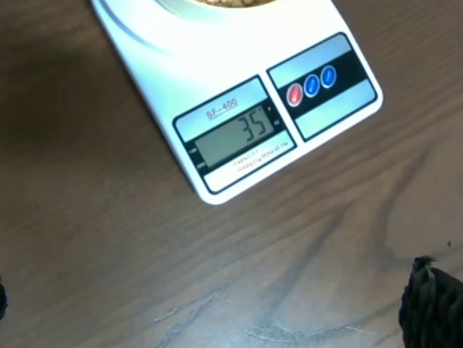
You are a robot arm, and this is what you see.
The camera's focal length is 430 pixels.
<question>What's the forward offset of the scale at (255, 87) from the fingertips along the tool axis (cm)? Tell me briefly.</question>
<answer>Around 20.2 cm forward.</answer>
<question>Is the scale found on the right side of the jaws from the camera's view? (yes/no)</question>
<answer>yes</answer>
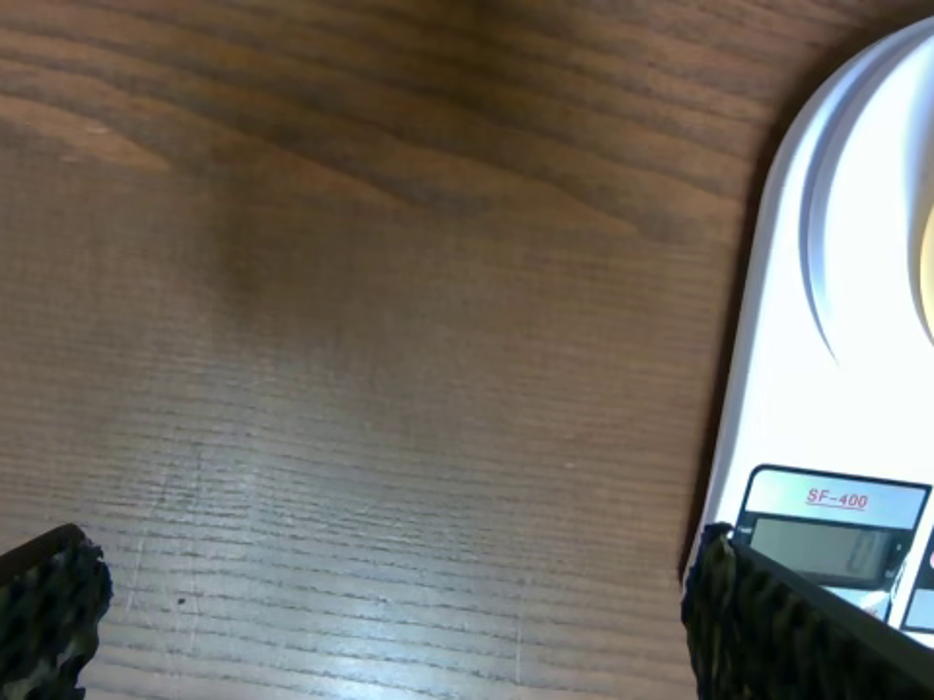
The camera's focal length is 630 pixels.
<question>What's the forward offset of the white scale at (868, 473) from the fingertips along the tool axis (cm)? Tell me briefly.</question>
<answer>Around 10.3 cm forward.</answer>
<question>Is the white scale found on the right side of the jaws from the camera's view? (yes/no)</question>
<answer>yes</answer>
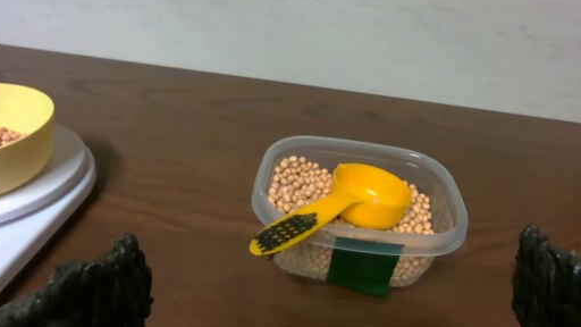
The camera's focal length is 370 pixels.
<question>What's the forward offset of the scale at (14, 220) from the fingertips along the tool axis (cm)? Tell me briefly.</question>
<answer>Around 14.8 cm forward.</answer>
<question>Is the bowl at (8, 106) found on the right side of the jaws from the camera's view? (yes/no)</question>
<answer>no</answer>
